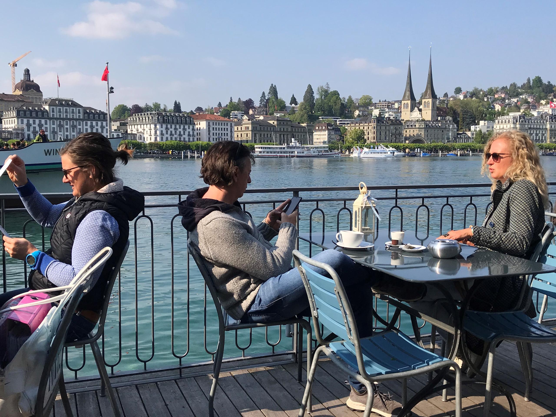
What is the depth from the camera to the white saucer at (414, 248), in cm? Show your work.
Edges: (399, 246), (426, 249)
True size across the line of sight ≈ 13.9 cm
Size in pixels = √((426 − 399)² + (249 − 246)²) = 27 px
Focal length ≈ 530 px
Depth = focal length × true size / size in pixels = 530 × 13.9 / 27 = 272.9 cm
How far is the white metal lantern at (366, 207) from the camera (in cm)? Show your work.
Edges: (364, 183), (361, 232)
True size across the line of sight ≈ 29.4 cm
Size in pixels = √((364 − 361)² + (232 − 183)²) = 49 px
Depth = focal length × true size / size in pixels = 530 × 29.4 / 49 = 318.0 cm
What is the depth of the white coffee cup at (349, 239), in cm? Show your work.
Edges: (336, 237), (363, 239)
True size across the line of sight ≈ 14.0 cm
Size in pixels = √((363 − 336)² + (239 − 237)²) = 27 px
Depth = focal length × true size / size in pixels = 530 × 14.0 / 27 = 274.8 cm
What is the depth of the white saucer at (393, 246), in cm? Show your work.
Edges: (384, 243), (405, 245)
True size across the line of sight ≈ 11.1 cm
Size in pixels = √((405 − 384)² + (245 − 243)²) = 21 px
Depth = focal length × true size / size in pixels = 530 × 11.1 / 21 = 280.1 cm
